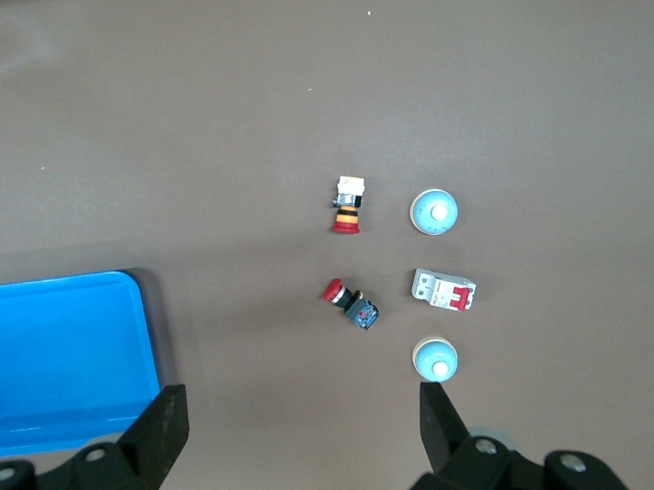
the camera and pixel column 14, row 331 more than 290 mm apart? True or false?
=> true
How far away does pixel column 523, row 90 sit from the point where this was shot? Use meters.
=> 0.536 m
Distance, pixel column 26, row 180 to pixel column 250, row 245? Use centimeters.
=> 34.7 cm
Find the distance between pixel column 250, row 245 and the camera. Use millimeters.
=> 579 mm
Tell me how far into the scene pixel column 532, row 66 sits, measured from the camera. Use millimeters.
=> 532 mm
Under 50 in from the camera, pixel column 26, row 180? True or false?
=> true
